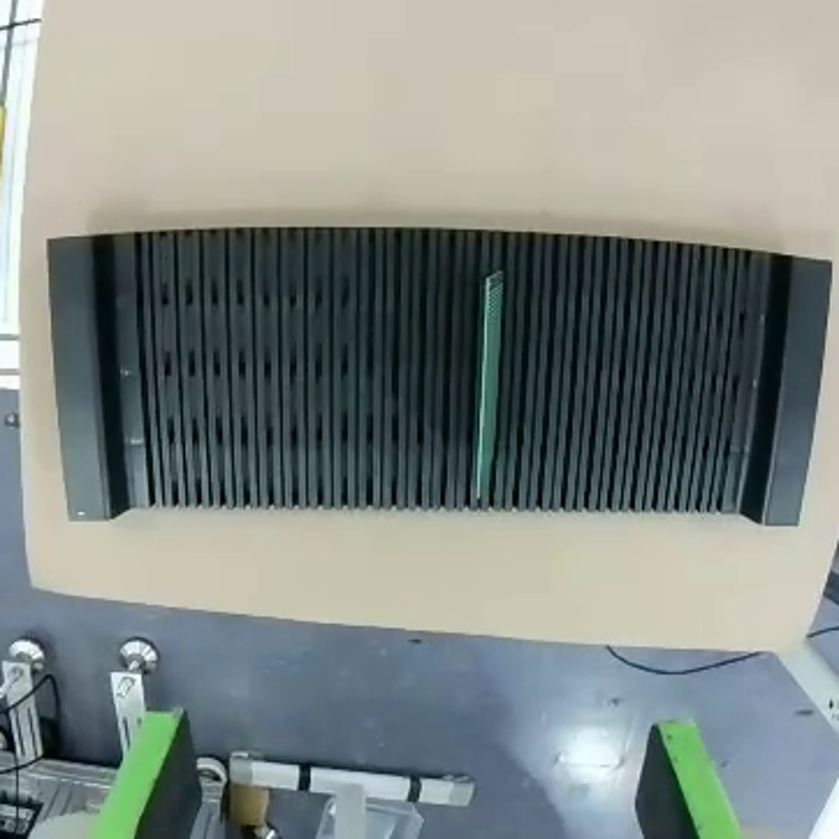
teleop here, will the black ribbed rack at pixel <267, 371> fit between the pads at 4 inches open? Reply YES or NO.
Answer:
NO.
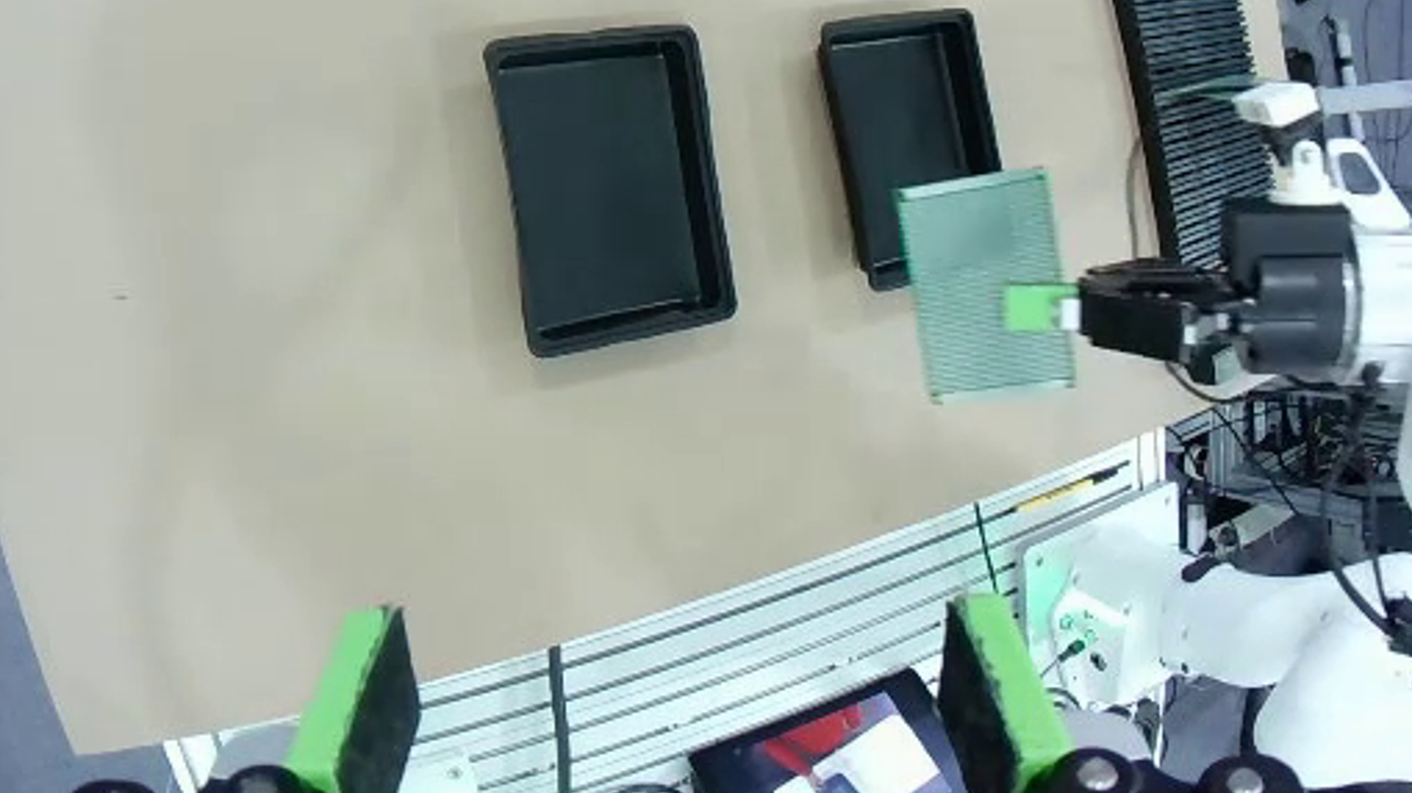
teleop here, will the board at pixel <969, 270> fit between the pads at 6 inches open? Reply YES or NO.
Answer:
YES.
